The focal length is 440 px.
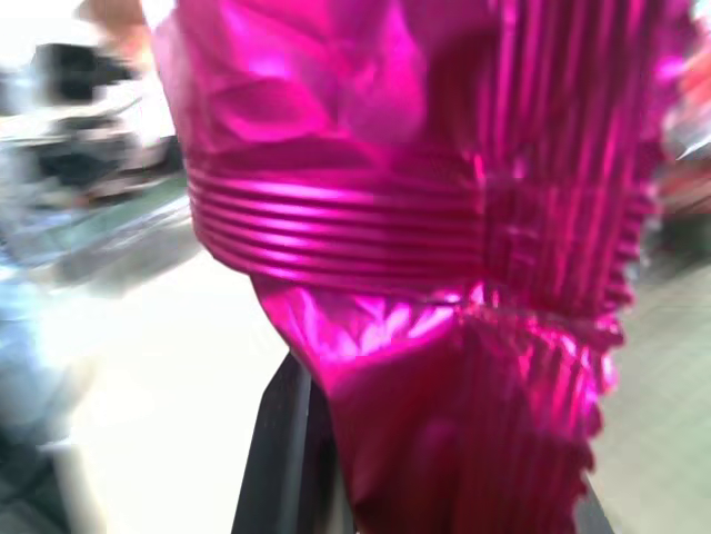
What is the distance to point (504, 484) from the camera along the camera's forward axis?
0.197 feet

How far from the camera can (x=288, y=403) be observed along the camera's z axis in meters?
0.064

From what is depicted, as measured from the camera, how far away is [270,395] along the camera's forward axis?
0.218ft

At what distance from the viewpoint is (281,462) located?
59 mm

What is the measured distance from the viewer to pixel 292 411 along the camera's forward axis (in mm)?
63

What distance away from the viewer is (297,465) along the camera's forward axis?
0.058 meters
